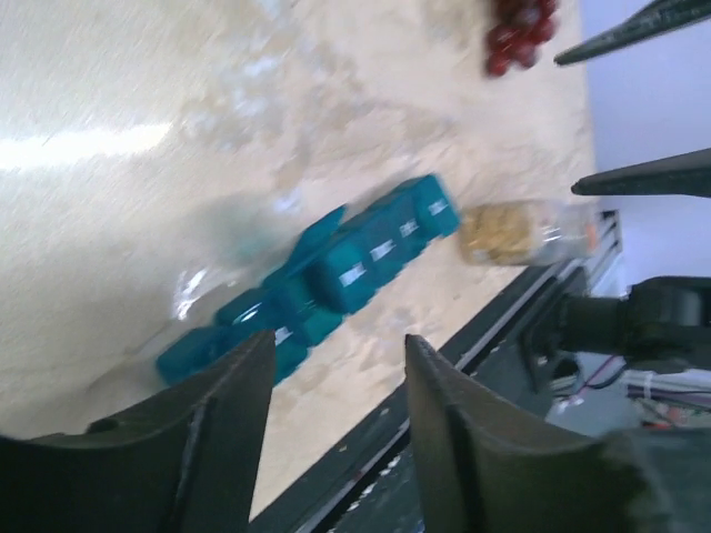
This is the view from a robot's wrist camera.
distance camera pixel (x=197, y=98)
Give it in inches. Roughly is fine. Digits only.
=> 7
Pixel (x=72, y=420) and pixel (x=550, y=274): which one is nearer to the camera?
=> pixel (x=72, y=420)
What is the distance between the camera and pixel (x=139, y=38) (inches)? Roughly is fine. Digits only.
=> 7
